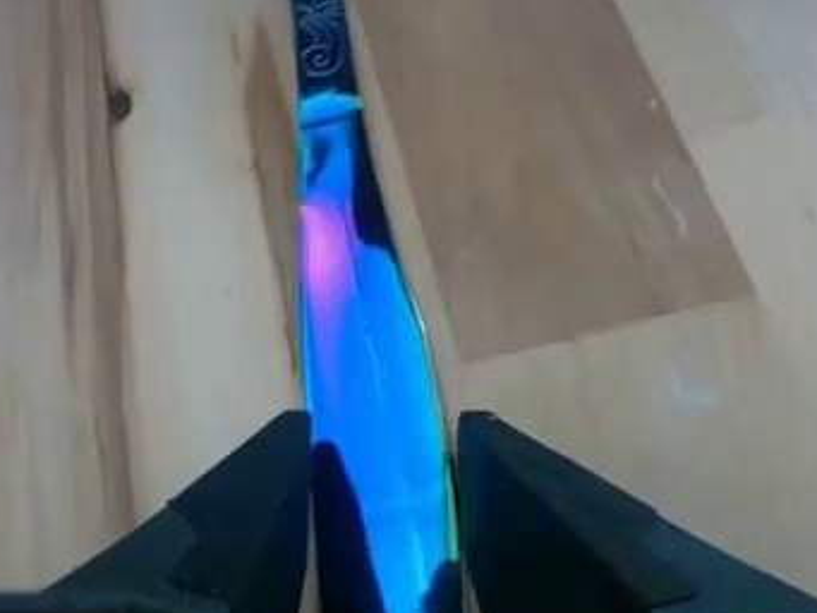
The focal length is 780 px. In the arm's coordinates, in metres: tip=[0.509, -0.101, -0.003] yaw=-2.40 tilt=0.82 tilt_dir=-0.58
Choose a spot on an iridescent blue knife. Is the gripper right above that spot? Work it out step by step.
Iridescent blue knife: pixel (384, 494)
Spot straight below the gripper: (385, 454)
Offset right in the image ≈ 0.002 m
Offset up in the image ≈ -0.008 m
Image right, in the arm's axes = (cos(yaw), sin(yaw)) = (cos(-2.40), sin(-2.40)) = (-0.737, -0.675)
Image up, in the arm's axes = (-sin(yaw), cos(yaw)) = (0.675, -0.737)
Move = offset right × image right + offset up × image up = 0.002 × (-0.737, -0.675) + (-0.008) × (0.675, -0.737) = (-0.007, 0.005) m
Target = tip + move = (0.509, -0.101) + (-0.007, 0.005) = (0.502, -0.096) m
Length of the move = √((-0.007)² + 0.005²) = 0.009 m
Lined up (within 0.02 m)? 0.009 < 0.02, so yes
